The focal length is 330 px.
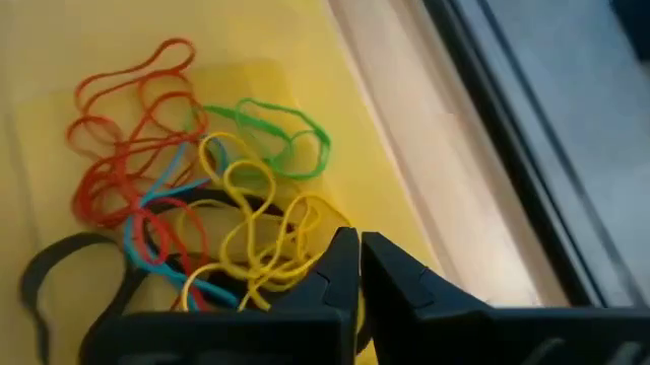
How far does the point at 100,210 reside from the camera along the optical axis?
180 mm

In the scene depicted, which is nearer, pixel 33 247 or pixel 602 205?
pixel 33 247

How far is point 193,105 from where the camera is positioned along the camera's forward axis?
21.3 cm

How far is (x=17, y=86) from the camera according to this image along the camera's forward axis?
7.45 inches

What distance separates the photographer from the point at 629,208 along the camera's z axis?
30.8 centimetres

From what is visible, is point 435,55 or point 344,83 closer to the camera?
point 344,83

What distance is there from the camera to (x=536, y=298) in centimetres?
24.6

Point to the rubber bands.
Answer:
(219, 219)

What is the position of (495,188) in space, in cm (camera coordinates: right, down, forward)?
(13.5, 0.3, 26.8)

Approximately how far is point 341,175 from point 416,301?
171 mm

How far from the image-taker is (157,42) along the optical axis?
0.222 meters

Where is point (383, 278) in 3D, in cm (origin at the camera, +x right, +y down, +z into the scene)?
(1.2, 2.1, 7.4)

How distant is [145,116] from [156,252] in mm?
87

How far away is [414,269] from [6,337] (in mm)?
199

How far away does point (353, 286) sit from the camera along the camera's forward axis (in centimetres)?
6.8

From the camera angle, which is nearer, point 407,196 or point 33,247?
point 33,247

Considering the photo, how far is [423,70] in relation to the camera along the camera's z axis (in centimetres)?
28.3

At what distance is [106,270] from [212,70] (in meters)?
0.140
